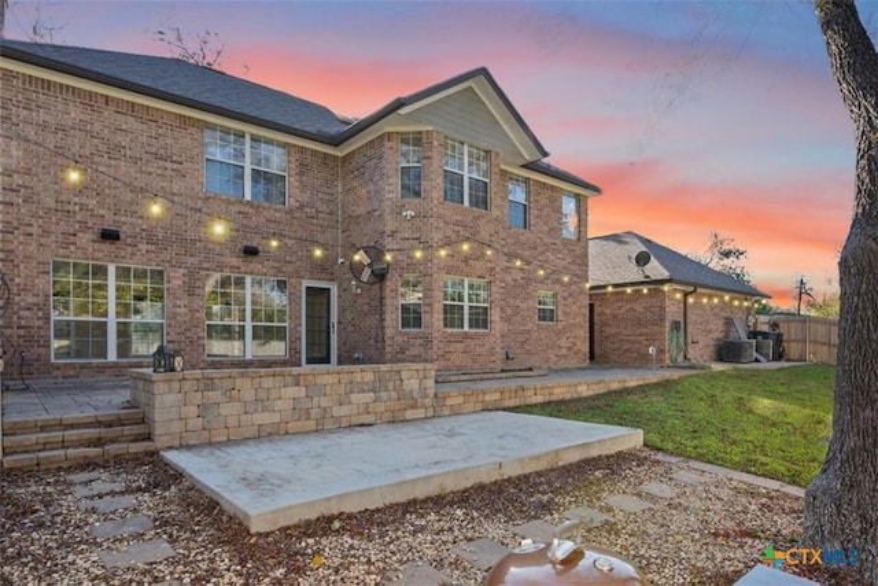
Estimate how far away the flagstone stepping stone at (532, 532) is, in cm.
392.6
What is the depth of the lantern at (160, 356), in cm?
585.2
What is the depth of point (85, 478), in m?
4.88
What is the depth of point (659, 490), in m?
5.14
